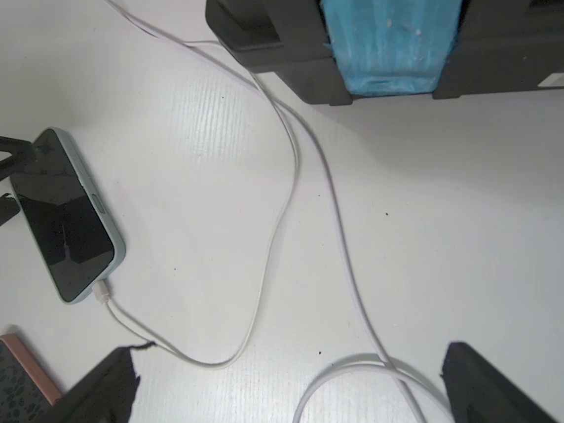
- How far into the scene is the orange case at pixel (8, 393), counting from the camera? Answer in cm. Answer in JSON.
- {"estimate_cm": 29.4}
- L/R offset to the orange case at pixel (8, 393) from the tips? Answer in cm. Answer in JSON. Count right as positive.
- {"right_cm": -24.9}
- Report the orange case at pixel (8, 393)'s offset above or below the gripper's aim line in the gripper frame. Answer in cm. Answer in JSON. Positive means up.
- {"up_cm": -20.2}
